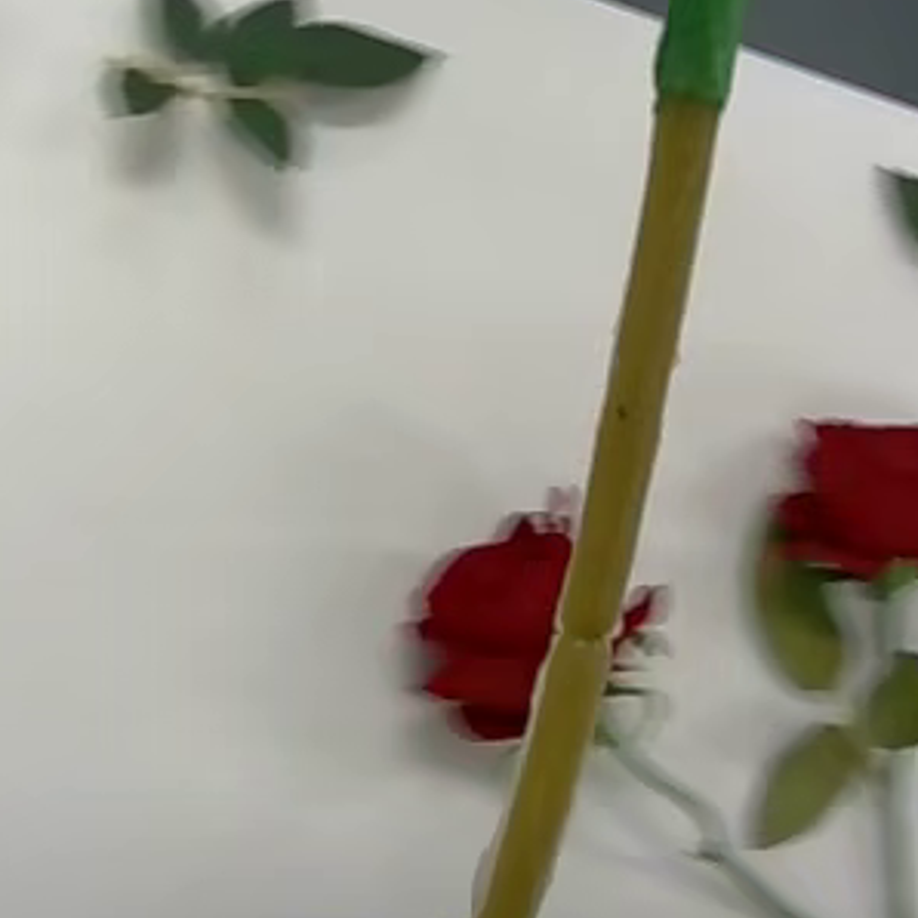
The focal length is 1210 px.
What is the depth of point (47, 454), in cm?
43.1
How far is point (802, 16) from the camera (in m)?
1.747
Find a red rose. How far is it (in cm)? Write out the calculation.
Pixel: (867, 503)
Edges: (897, 426), (897, 565)
Apparent span = 565 - 426 = 139 px
Actual span ≈ 5.4 cm
Distance from the camera = focal length × actual span / apparent span = 1210 × 5.4 / 139 = 47.0 cm
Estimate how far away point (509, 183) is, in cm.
54.0
